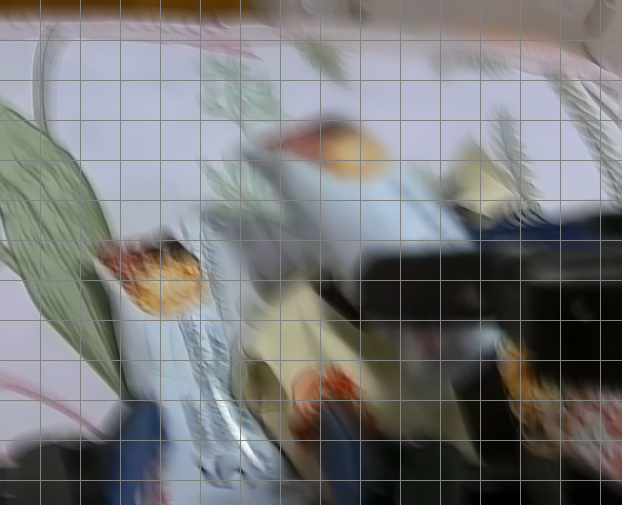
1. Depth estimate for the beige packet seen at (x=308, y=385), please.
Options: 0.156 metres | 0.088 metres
0.156 metres
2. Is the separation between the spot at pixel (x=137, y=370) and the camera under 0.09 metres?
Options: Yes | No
No
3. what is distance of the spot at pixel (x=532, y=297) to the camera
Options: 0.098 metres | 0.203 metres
0.098 metres
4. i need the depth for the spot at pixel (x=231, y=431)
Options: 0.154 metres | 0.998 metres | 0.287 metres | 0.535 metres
0.154 metres
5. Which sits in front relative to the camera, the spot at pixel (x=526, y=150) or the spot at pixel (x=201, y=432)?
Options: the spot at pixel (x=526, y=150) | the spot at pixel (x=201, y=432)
the spot at pixel (x=201, y=432)
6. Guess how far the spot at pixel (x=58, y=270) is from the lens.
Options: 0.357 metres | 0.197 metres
0.197 metres
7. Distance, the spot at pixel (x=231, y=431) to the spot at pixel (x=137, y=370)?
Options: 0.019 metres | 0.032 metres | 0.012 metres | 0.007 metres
0.032 metres
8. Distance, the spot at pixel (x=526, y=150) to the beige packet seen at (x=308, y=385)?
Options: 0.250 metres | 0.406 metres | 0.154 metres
0.250 metres
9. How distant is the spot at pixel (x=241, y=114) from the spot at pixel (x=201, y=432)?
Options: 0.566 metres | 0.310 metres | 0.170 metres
0.170 metres
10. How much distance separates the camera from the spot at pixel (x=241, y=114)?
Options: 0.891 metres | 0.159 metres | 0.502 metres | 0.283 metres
0.283 metres
